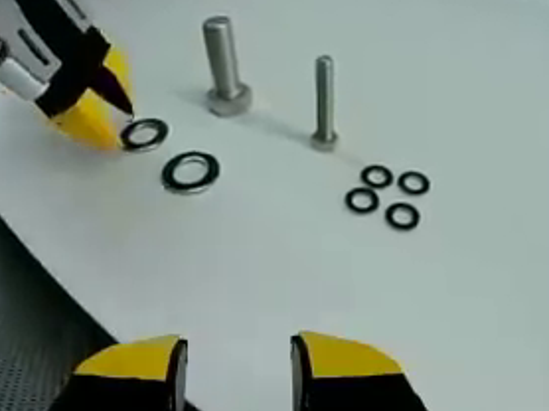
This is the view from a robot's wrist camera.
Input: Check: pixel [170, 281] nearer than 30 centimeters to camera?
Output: yes
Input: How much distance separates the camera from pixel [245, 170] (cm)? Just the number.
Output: 24.7
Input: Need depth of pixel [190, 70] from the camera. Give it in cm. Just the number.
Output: 33.6
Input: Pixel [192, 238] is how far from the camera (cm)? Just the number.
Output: 21.6
